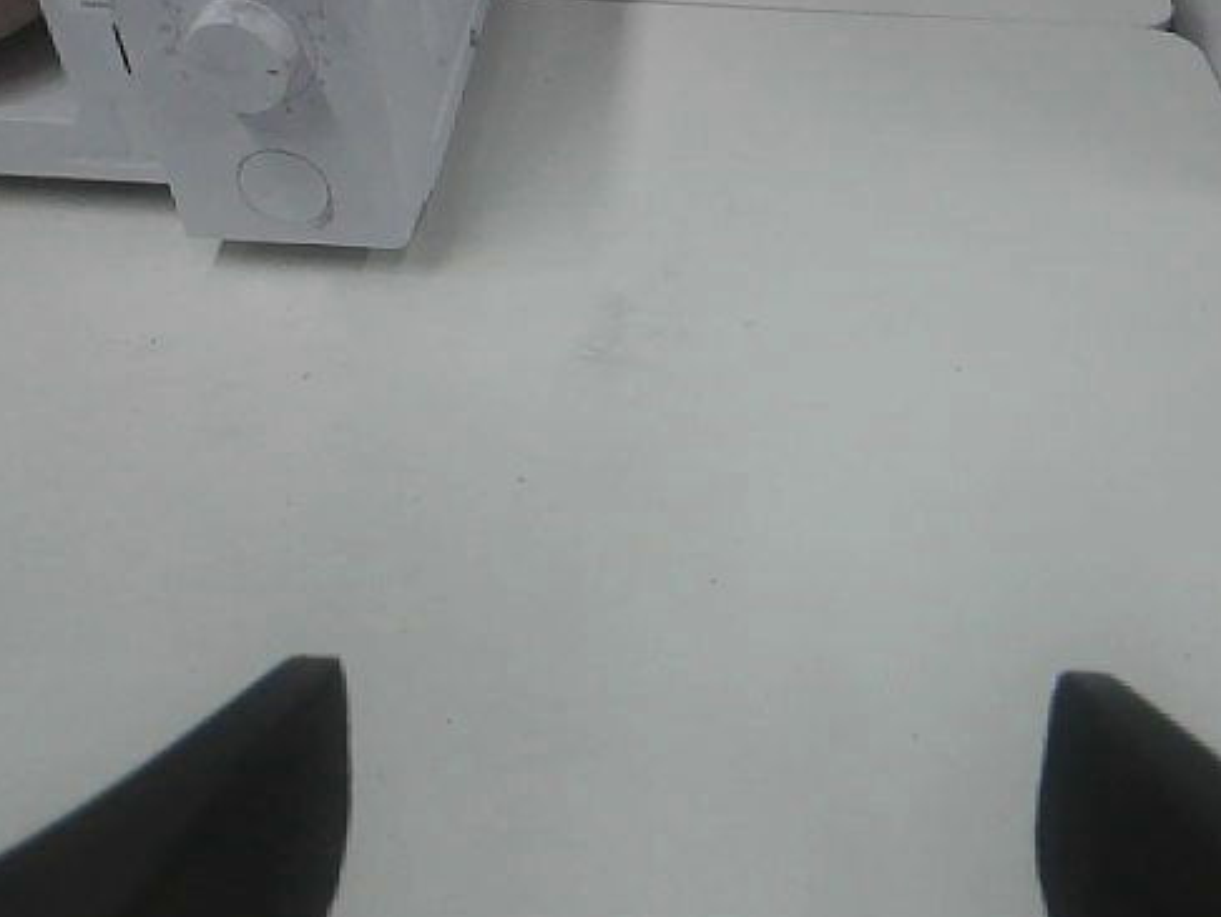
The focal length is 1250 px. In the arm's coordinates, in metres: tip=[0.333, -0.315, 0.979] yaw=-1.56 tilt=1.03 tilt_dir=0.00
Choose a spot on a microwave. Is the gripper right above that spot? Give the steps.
Microwave: at (285, 46)
Spot straight below the gripper: below the image
Error right in the image ≈ -0.139 m
Error up in the image ≈ 0.334 m
Image right, in the arm's axes = (cos(yaw), sin(yaw)) = (cos(-1.56), sin(-1.56)) = (0.011, -1.000)
Image up, in the arm's axes = (-sin(yaw), cos(yaw)) = (1.000, 0.011)
Move = error right × image right + error up × image up = -0.139 × (0.011, -1.000) + 0.334 × (1.000, 0.011) = (0.332, 0.143) m
Target = tip + move = (0.333, -0.315) + (0.332, 0.143) = (0.665, -0.172) m
Distance to move = √(0.332² + 0.143²) = 0.361 m
Lined up (within 0.02 m)? 0.361 ≥ 0.02, so no
